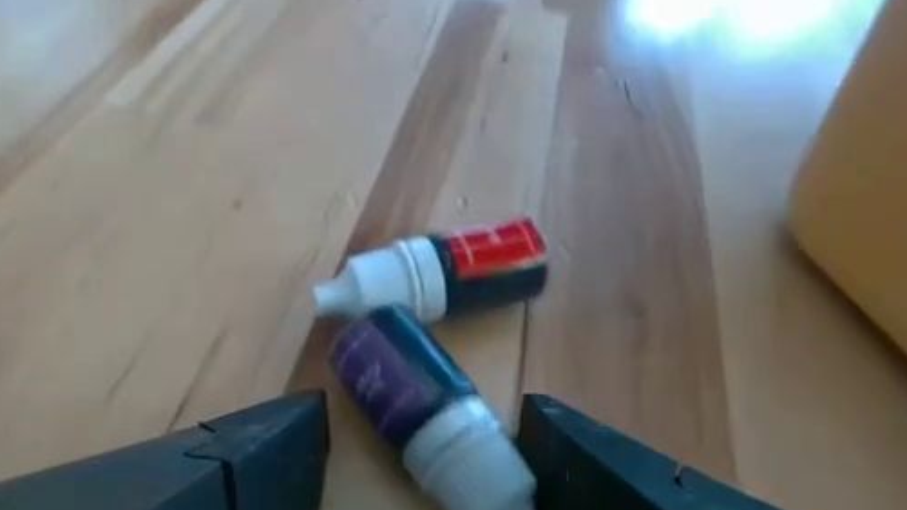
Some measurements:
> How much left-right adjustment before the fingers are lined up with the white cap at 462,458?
Around 4 millimetres to the right.
